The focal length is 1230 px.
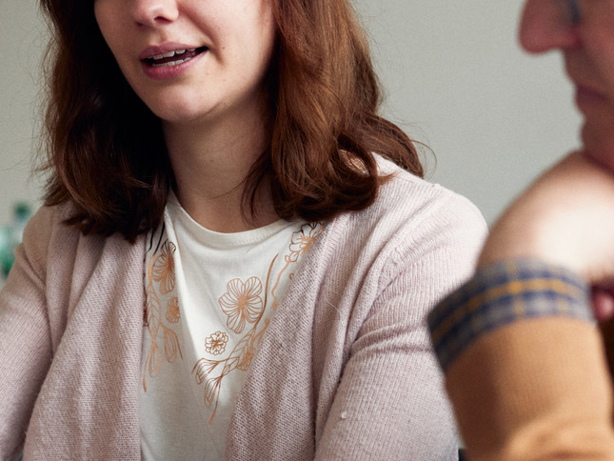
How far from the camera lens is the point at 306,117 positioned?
3.80ft

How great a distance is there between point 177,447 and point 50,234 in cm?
28

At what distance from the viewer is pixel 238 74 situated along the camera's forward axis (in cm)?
117

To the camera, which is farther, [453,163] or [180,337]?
[453,163]

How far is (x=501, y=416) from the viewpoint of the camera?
569 mm

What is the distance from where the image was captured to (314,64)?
118 cm

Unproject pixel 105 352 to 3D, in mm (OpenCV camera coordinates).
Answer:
(-194, 118, 1166)

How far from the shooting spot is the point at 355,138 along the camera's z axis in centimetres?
119

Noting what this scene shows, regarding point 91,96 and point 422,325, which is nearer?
point 422,325

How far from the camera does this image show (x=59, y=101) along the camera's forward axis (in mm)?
1303

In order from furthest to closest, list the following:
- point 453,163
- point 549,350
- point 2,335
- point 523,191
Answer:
point 453,163
point 2,335
point 523,191
point 549,350

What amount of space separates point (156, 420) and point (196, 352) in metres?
0.08

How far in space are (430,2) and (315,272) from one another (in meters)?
1.70

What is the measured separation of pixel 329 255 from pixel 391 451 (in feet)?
0.72

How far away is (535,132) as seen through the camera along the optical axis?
8.60 ft

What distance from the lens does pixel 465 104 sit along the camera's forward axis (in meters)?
2.66

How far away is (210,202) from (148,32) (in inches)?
7.1

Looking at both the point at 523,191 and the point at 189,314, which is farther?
the point at 189,314

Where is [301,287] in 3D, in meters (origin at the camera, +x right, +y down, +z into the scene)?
(-0.01, 0.05, 1.08)

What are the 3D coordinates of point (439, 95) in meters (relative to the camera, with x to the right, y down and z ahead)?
(0.28, -0.29, 2.68)

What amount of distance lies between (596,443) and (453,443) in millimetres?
467

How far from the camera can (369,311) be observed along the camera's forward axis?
103 cm

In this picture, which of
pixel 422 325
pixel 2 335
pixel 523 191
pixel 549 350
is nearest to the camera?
pixel 549 350
